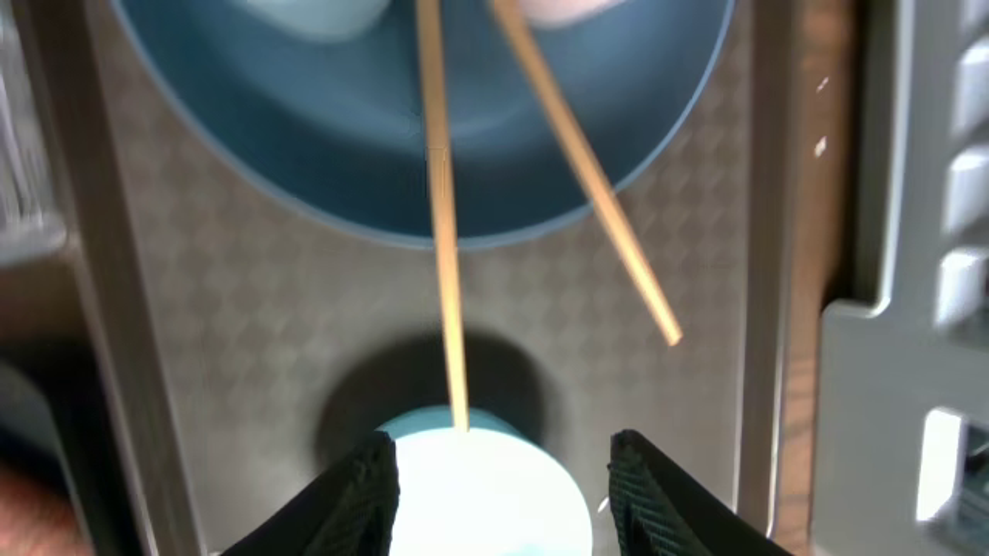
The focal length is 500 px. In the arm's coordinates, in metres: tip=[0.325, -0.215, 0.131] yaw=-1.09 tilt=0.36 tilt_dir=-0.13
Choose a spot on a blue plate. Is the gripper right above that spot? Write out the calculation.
Blue plate: at (306, 107)
Going straight down, the gripper lands at: (431, 306)
Error right in the image: about -0.048 m
Error up in the image: about 0.083 m
Image right, in the arm's axes = (cos(yaw), sin(yaw)) = (cos(-1.09), sin(-1.09)) = (0.462, -0.887)
Image up, in the arm's axes = (-sin(yaw), cos(yaw)) = (0.887, 0.462)
Move = error right * image right + error up * image up = -0.048 * (0.462, -0.887) + 0.083 * (0.887, 0.462) = (0.051, 0.081) m
Goal = tip + move = (0.325, -0.215) + (0.051, 0.081) = (0.376, -0.134) m
Length of the move = sqrt(0.051^2 + 0.081^2) = 0.096 m
Lined up (within 0.02 m)? 0.096 >= 0.02, so no
